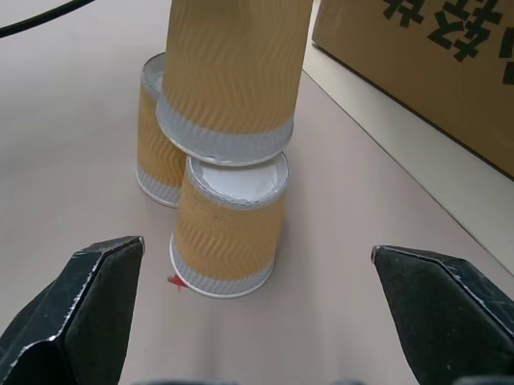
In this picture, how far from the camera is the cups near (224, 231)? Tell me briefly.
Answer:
Looks like 0.192m.
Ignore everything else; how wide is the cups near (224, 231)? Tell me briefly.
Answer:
Something like 0.057m.
